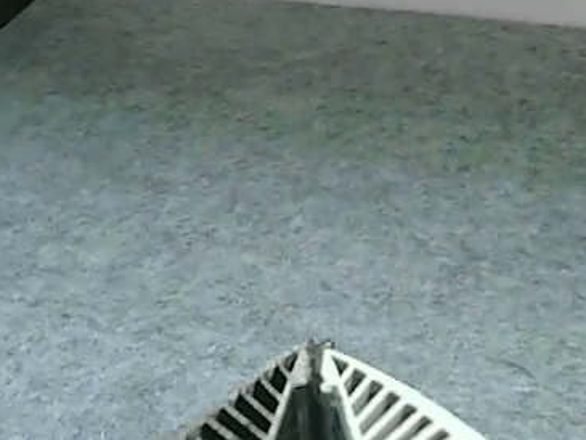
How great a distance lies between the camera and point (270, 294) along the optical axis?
294 mm

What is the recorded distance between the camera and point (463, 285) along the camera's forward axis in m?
0.28

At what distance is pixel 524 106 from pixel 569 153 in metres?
0.05

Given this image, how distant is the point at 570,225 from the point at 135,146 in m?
0.23

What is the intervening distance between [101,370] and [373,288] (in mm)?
108

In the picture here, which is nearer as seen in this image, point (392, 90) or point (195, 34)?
point (392, 90)

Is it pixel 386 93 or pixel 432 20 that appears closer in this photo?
pixel 386 93

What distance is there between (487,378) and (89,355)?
0.15 meters

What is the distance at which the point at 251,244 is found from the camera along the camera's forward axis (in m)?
0.32

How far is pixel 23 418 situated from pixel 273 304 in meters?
0.10

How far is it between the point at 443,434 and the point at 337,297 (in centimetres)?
18.9

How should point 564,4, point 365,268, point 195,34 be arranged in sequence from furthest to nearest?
1. point 195,34
2. point 564,4
3. point 365,268

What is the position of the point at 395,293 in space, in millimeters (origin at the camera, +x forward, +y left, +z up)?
(285, -41, -29)

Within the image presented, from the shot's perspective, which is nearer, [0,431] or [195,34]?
[0,431]

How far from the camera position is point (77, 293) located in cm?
31.2

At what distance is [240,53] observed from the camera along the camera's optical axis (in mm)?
459

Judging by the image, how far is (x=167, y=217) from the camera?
343 mm

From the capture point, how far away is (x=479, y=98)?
1.259ft

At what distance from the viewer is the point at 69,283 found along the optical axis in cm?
31.7

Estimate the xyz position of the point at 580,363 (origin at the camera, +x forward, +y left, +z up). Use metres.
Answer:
(0.245, -0.100, -0.050)

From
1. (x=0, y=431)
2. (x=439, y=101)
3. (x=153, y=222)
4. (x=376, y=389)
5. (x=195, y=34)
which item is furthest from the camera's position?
(x=195, y=34)

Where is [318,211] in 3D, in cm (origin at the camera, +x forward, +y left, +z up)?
(33.1, -1.2, 0.4)

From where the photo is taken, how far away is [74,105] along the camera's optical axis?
1.425 feet
